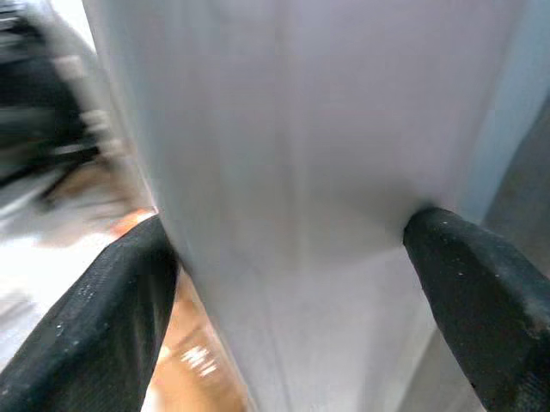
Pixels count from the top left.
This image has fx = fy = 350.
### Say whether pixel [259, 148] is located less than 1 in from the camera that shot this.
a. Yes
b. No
b.

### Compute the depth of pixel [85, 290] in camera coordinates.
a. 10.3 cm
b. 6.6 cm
b.

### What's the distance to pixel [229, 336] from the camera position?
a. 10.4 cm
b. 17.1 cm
a.

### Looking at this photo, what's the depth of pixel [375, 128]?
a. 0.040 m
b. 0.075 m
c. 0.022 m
b.

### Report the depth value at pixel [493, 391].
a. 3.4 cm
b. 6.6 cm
b.

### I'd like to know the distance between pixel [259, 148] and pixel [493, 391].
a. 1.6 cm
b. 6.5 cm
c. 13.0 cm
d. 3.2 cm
b.

